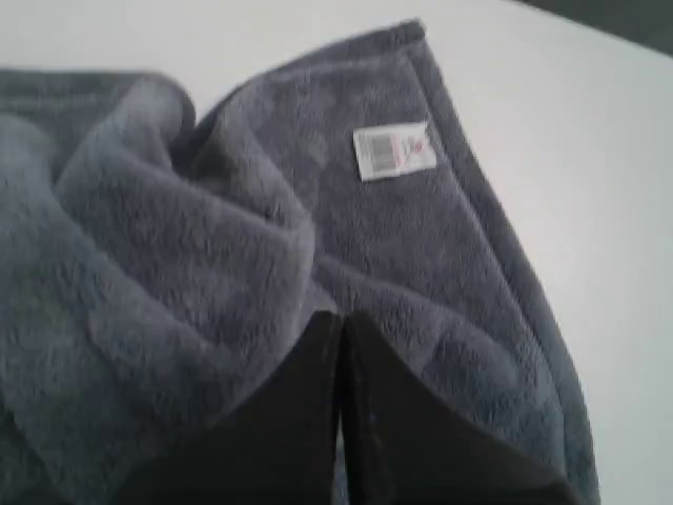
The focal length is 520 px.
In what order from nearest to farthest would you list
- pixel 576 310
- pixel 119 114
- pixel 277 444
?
1. pixel 277 444
2. pixel 119 114
3. pixel 576 310

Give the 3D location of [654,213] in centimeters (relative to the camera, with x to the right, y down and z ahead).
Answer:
(18.8, -1.1, 30.8)

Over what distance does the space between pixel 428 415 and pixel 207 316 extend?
0.379 feet

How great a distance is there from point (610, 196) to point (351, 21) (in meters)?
0.19

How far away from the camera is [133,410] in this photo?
0.15 metres

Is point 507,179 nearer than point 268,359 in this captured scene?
No

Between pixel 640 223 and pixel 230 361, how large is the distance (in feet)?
0.84

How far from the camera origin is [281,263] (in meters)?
0.18

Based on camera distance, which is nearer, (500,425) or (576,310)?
(500,425)

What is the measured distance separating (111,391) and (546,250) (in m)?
0.23

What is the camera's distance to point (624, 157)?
0.32 metres

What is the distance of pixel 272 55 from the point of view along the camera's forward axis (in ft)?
1.01

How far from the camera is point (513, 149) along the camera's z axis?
309 millimetres

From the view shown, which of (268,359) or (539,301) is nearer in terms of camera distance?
(268,359)

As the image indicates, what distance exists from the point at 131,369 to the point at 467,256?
0.601 ft

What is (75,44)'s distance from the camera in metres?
0.29

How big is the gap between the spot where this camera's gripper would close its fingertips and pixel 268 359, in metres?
0.06

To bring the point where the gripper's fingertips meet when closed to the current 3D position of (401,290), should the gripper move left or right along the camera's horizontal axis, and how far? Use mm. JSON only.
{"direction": "right", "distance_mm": 31}

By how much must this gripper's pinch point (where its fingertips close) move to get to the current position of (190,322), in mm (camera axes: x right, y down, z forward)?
(-49, -4, 52)

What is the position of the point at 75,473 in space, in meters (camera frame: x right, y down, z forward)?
(-0.073, 0.069, 0.148)

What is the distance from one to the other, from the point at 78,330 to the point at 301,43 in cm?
22.2

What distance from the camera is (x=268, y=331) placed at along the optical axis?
17.5 centimetres

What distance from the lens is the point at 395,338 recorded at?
23.8 cm

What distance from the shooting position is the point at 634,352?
0.28m

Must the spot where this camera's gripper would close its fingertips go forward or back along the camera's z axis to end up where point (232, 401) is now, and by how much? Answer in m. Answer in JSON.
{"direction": "forward", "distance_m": 0.041}

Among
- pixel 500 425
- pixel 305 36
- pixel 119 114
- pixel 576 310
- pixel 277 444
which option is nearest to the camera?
pixel 277 444

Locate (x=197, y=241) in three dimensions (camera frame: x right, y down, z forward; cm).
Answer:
(-4.8, 0.4, 18.1)
